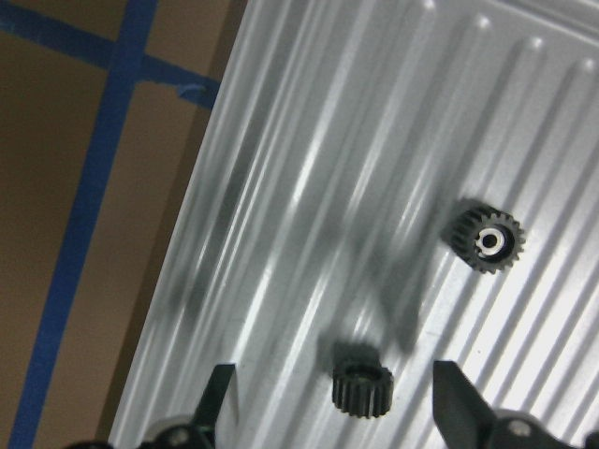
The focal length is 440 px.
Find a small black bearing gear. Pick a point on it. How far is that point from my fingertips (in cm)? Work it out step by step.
Where the fingertips would meet: pixel (333, 381), depth ≈ 16.0 cm
Small black bearing gear: pixel (488, 238), depth ≈ 14.8 cm
Ahead = object depth - fingertip depth = 14.8 - 16.0 = -1.2 cm
Right of the fingertips ≈ 5.2 cm
Down from the fingertips ≈ -5.3 cm
Total distance = sqrt(ahead^2 + right^2 + down^2) = sqrt((-1.2)^2 + 5.2^2 + (-5.3)^2) = 7.5 cm
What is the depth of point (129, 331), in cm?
16.8
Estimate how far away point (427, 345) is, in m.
0.165
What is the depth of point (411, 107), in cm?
14.9
